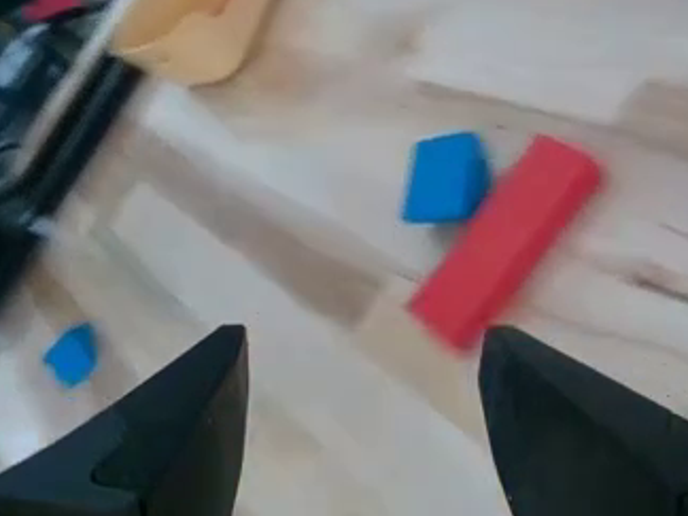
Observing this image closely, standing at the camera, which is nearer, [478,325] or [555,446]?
[555,446]

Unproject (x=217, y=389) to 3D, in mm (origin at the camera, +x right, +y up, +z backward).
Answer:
(-15, -16, -81)

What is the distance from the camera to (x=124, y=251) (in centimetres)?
48.6

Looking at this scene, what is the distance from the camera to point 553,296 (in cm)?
26.5

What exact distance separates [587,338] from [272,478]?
15.2 cm

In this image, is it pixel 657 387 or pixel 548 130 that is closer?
pixel 657 387

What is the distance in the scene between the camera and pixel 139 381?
0.408 m

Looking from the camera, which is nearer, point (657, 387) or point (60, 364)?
point (657, 387)

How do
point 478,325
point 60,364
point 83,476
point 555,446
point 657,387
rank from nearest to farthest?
point 83,476, point 555,446, point 657,387, point 478,325, point 60,364

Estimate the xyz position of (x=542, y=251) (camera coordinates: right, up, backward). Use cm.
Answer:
(7.6, 0.3, -26.9)

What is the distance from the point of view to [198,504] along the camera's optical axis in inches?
2.91

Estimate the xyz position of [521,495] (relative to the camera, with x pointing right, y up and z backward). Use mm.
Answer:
(23, -31, -93)

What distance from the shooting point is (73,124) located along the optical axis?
615 millimetres

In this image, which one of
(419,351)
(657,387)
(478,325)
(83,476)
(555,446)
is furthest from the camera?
(419,351)

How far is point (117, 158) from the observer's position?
559 mm

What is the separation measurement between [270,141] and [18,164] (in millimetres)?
343

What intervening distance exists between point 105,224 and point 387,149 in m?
0.268

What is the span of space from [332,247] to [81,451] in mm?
289

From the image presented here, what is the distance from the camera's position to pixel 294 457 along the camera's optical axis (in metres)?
0.309

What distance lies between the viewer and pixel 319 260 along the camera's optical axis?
353 millimetres

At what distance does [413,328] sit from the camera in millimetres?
299

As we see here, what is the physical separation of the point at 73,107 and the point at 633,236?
524mm

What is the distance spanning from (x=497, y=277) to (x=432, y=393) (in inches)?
2.14
